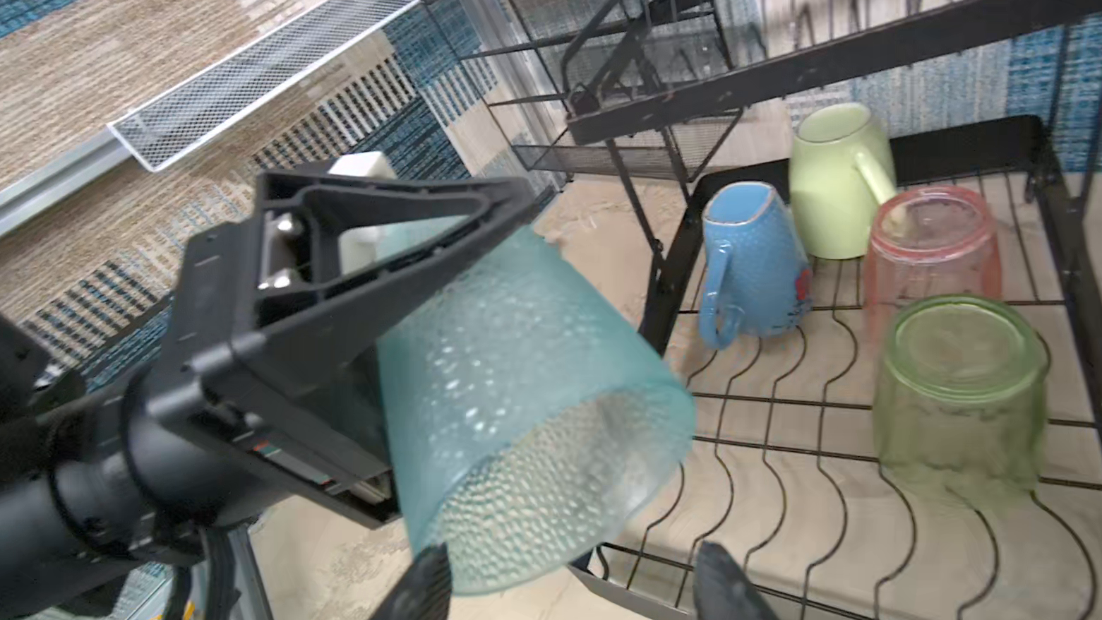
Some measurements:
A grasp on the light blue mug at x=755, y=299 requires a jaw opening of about 3 in.
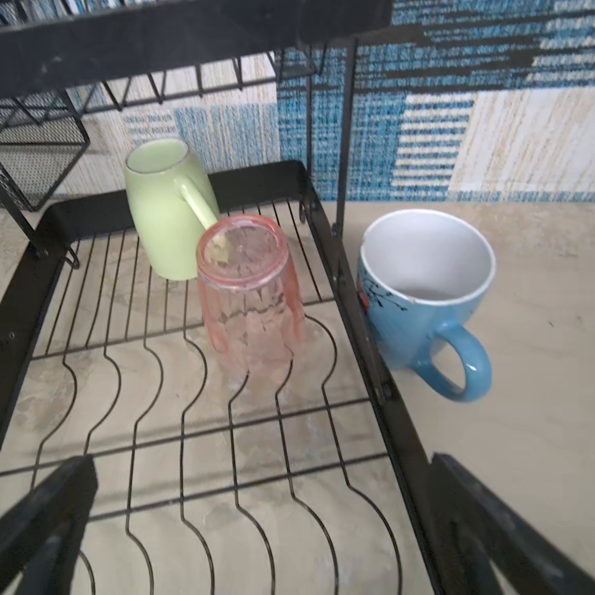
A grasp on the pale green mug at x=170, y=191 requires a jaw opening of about 3 in.
